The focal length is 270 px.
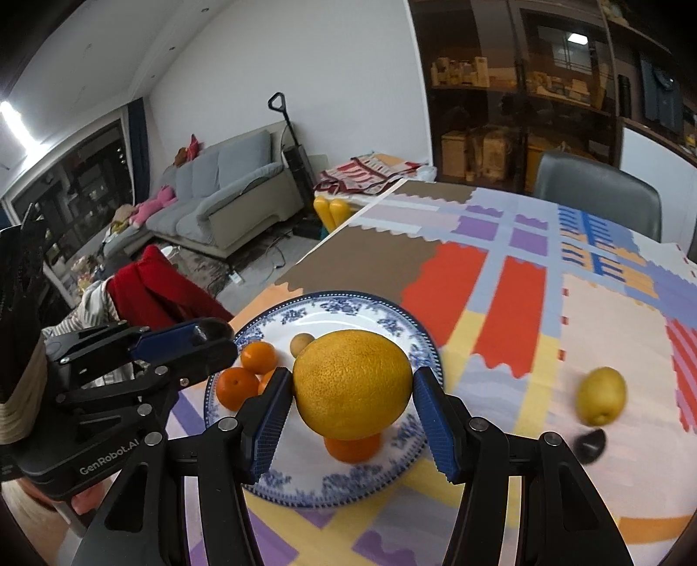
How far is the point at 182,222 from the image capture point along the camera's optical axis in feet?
6.000

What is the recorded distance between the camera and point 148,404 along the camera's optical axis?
7.9cm

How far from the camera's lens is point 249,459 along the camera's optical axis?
63mm

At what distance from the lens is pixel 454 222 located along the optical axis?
0.394 m

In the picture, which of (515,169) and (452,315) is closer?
(452,315)

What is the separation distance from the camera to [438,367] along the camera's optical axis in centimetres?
20.2

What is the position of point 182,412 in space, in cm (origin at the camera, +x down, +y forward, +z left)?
(11.5, 21.8, 17.5)

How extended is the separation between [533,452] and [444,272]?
265mm

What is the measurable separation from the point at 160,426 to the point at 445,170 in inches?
52.60

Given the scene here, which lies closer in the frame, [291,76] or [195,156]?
[291,76]

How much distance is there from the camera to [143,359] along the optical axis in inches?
4.92

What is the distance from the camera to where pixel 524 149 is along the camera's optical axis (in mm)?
779

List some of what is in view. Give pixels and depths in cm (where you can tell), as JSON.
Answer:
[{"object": "smaller yellow fruit", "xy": [601, 403]}, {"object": "orange", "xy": [353, 449], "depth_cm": 15.3}, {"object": "dark fruit", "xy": [590, 442]}, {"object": "large yellow citrus", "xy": [353, 392], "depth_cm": 10.1}]

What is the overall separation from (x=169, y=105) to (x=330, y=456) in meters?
4.066

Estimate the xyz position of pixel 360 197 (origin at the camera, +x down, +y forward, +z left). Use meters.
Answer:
(-0.464, 1.147, -0.034)

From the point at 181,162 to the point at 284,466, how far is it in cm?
371.2

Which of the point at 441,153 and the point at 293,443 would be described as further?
the point at 441,153

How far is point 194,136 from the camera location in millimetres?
2333
